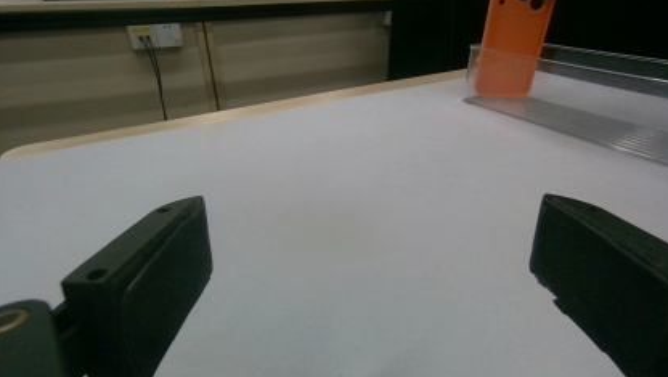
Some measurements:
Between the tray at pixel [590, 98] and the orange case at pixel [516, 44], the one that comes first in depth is the tray.
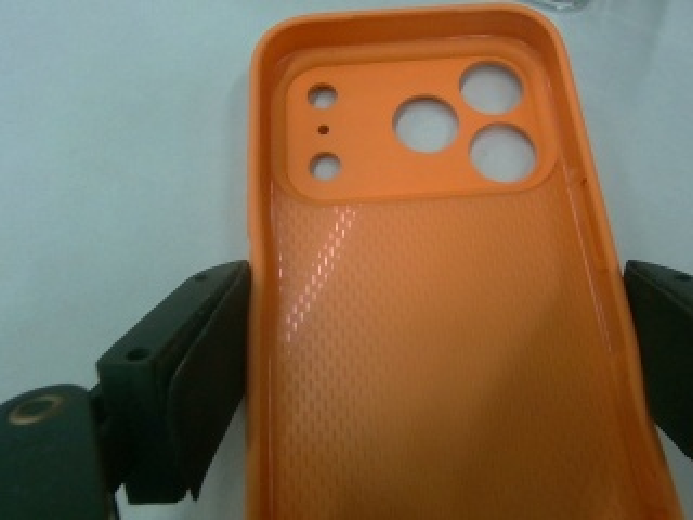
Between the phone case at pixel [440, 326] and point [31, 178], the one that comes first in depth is the phone case at pixel [440, 326].
